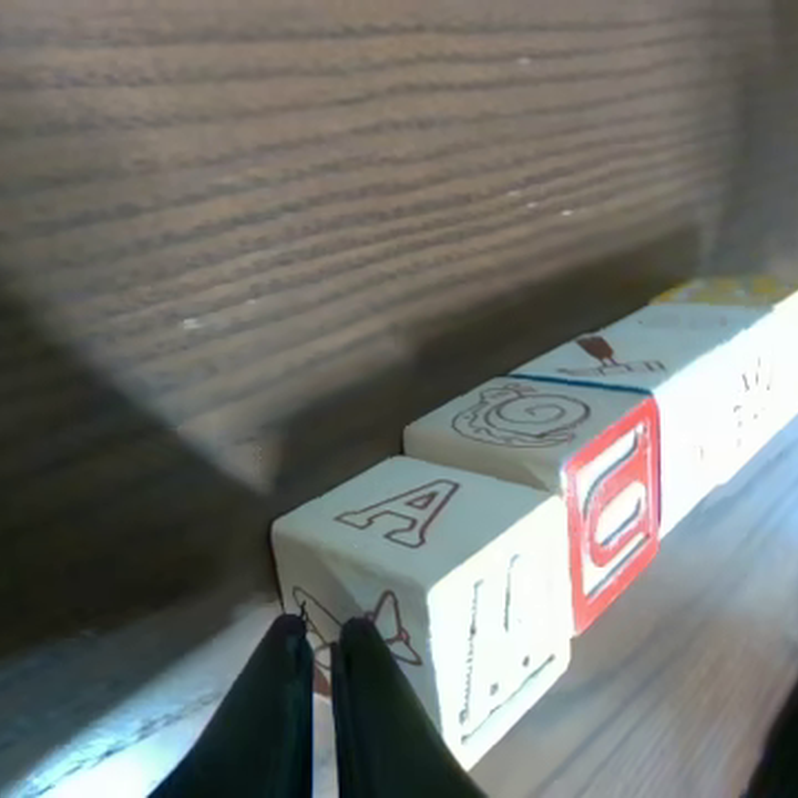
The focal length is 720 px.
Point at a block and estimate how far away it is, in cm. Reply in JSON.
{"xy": [424, 550], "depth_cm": 9.2}
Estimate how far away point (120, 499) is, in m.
0.09
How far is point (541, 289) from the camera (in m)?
0.15
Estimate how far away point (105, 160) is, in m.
0.08
